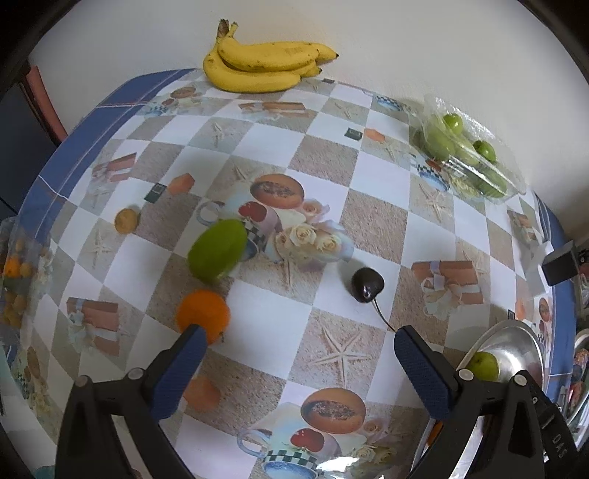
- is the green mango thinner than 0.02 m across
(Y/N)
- N
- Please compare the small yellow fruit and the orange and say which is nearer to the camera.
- The orange
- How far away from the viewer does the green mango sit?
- About 0.156 m
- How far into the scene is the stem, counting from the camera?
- About 0.178 m
